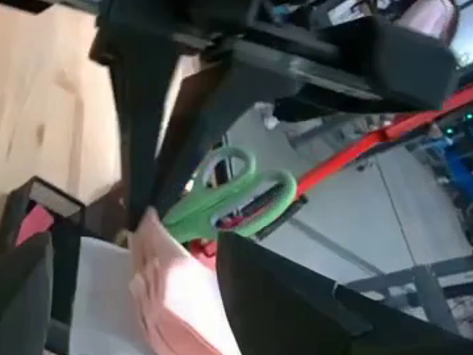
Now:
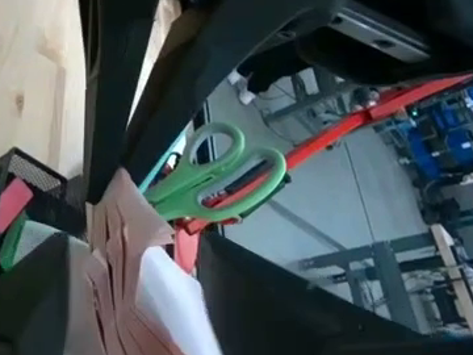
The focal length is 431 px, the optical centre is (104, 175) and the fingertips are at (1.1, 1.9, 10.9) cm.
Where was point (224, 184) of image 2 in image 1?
[237, 207]
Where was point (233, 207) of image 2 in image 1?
[246, 227]
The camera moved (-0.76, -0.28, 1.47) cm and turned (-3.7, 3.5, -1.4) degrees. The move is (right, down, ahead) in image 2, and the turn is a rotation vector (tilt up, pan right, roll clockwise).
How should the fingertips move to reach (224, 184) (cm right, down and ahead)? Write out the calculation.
Match in image 1: (237, 207)
Lens distortion: small
Without the rotation = (237, 207) rotated by (3.7, -3.5, 1.4) degrees = (208, 182)
Parallax in x = 208 − 224 = -16 px
Pixels from centre = 208 − 104 = 104 px
Depth = (focal length × move right − pixels from centre × move ahead) ÷ parallax = (431 × (-0.76) − 104 × 1.47) ÷ (-16) = (-327.56 − 152.88) ÷ (-16) = -480.44 ÷ (-16) = 30.0 cm
Right of the camera = (x − centre x) × depth ÷ focal length = (224 − 104) × 30.0 ÷ 431 = 8.4 cm
Down from the camera = (y − centre y) × depth ÷ focal length = (184 − 175) × 30.0 ÷ 431 = 0.6 cm
Offset = (right, down, depth) − fingertips = (8.4, 0.6, 30.0) − (1.1, 1.9, 10.9) = (7.3, -1.3, 19.1) cm
Would closing now pinch that exact spot? no
